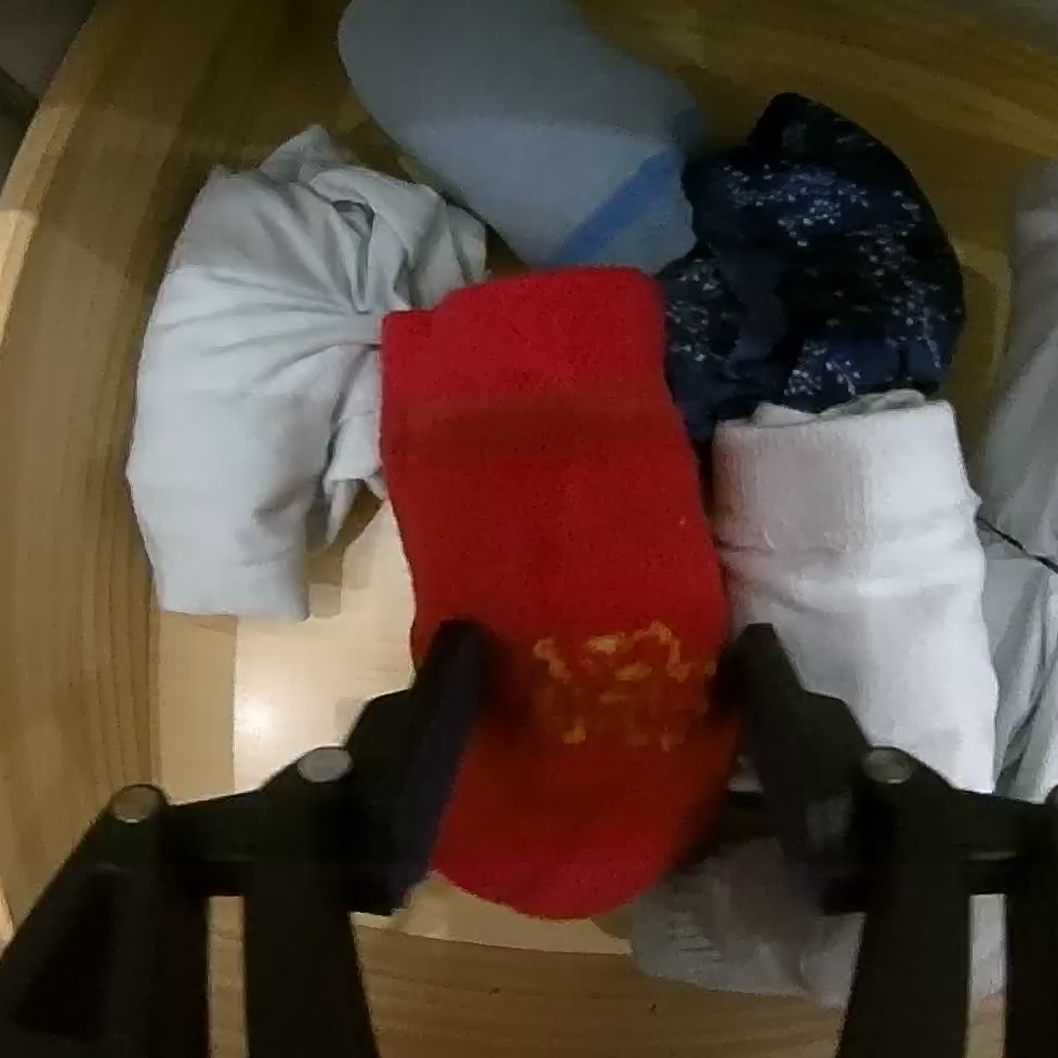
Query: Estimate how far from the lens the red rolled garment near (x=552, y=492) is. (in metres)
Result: Approx. 0.111 metres
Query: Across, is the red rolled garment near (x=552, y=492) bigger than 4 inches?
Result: No
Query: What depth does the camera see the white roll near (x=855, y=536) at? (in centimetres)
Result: Approx. 12.0 centimetres
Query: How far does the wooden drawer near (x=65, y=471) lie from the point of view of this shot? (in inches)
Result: Approx. 4.3 inches
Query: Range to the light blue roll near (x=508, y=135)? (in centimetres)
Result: Approx. 13.0 centimetres
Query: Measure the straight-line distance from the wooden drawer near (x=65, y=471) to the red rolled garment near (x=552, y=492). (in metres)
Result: Approx. 0.109 metres
